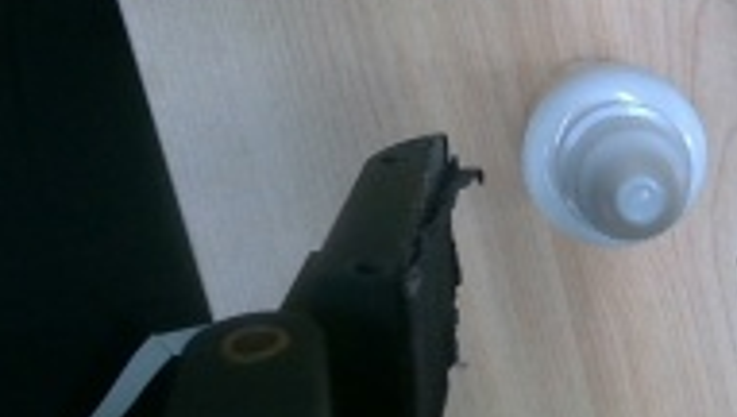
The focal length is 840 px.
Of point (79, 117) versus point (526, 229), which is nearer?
point (526, 229)

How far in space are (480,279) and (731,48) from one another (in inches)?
2.96

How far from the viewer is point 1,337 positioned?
0.999 ft

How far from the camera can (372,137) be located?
0.187 metres

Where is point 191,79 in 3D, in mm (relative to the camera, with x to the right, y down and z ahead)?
(-38, -29, 193)

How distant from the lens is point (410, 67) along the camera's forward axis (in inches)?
7.19

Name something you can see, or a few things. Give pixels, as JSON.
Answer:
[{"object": "small white bottle", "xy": [615, 156]}]

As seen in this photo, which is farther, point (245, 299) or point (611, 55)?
point (245, 299)

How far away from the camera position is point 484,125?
182 mm

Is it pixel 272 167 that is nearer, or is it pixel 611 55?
pixel 611 55

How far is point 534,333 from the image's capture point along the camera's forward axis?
0.621ft

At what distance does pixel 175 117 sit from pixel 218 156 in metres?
0.013

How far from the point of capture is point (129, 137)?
277 mm

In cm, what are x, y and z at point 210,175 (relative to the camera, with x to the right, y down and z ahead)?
(-3.4, -0.8, 19.7)

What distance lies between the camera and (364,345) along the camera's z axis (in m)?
0.077

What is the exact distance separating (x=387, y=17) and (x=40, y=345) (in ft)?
0.609

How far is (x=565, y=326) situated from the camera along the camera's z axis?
0.615ft

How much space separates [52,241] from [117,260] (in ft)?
0.070
